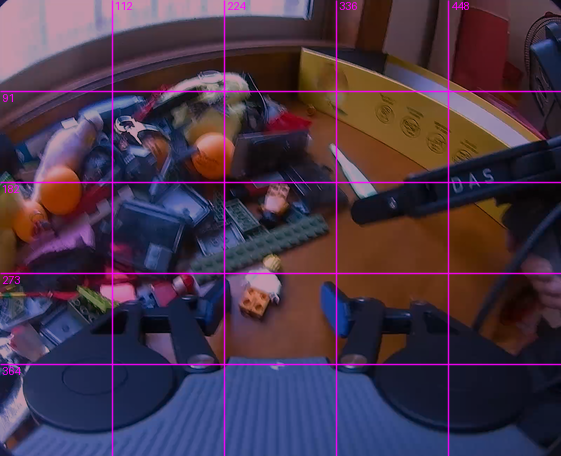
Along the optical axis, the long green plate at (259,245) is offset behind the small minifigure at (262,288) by 0.028 meters.
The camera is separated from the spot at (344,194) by 0.237 meters.
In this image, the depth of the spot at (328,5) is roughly 0.433 meters.
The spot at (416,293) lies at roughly 0.178 meters from the camera.
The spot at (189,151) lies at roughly 0.188 meters from the camera.
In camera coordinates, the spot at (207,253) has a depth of 0.184 meters.
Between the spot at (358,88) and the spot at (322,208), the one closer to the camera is the spot at (322,208).
